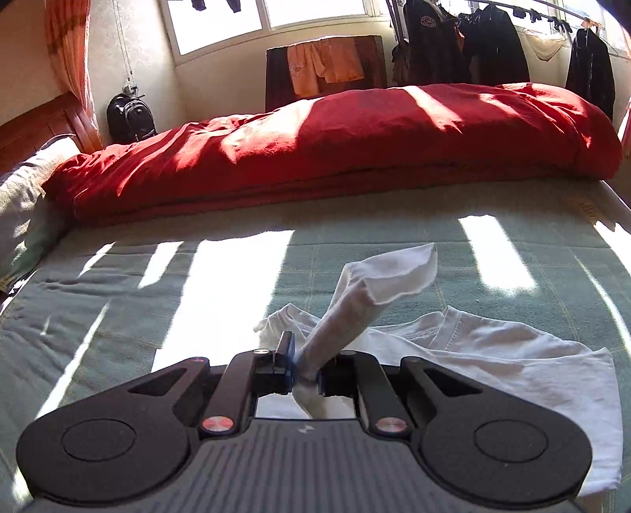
### Which is farther from the spot the photo was taken from, the spot at pixel 227,287 or the spot at pixel 268,29? Answer in a sentence.
I think the spot at pixel 268,29.

### Which is farther from the spot the photo was taken from, the spot at pixel 146,87 or the spot at pixel 185,381? Answer in a sentence.
I think the spot at pixel 146,87.

### Which is farther from the spot the photo was taken from, the spot at pixel 402,338 or the spot at pixel 348,45? Answer in a sentence.
I think the spot at pixel 348,45.

